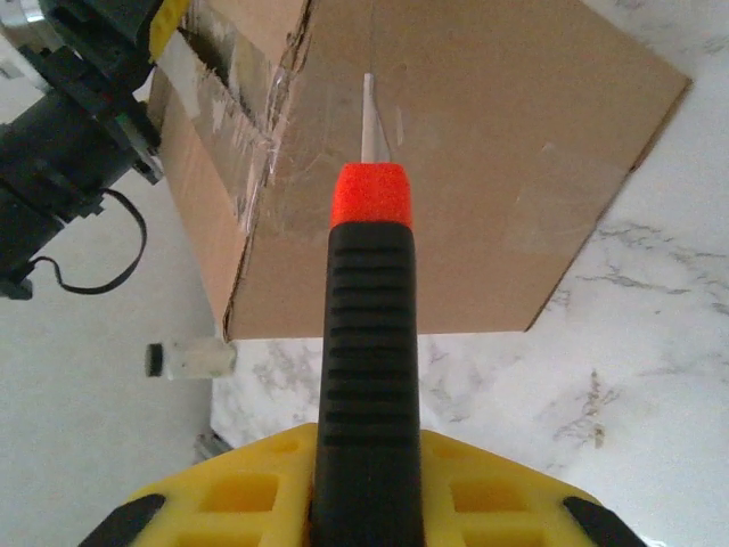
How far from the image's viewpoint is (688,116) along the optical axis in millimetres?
183

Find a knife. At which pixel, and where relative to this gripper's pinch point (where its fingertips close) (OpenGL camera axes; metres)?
[368, 331], offset (0.000, 0.028, 0.028)

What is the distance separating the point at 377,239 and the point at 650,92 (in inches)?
6.61

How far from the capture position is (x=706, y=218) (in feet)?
0.577

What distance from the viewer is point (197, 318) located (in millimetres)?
735

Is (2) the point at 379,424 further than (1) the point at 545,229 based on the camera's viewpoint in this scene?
No

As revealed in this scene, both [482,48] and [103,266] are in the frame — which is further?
[103,266]

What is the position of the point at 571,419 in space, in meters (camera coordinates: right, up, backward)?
(0.101, -0.070, -0.217)

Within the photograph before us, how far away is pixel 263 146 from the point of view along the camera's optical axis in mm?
126

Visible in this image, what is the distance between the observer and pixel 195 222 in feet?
0.626

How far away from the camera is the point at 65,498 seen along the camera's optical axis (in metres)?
0.627

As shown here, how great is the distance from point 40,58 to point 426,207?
215mm

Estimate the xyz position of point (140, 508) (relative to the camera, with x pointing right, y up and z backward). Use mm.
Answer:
(-32, -33, -63)

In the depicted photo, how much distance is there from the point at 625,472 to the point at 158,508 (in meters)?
0.203

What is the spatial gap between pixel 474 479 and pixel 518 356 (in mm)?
185

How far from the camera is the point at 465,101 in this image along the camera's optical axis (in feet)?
0.461

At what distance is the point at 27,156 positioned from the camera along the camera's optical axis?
0.236 metres

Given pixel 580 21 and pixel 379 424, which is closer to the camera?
pixel 379 424
